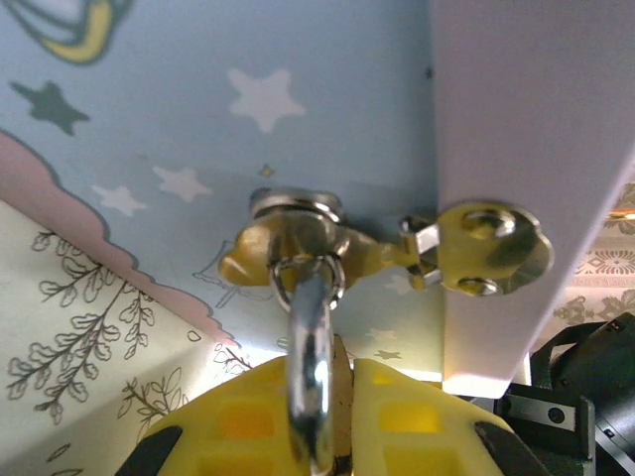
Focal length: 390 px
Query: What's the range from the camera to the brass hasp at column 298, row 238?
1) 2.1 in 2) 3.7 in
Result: 1) 2.1 in
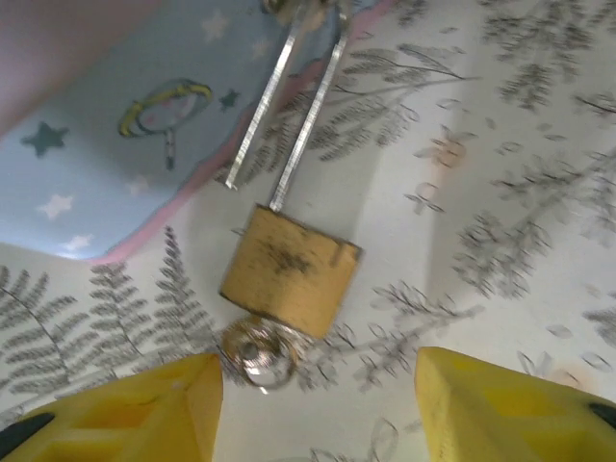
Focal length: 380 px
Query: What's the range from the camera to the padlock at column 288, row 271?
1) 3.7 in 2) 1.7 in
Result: 1) 3.7 in
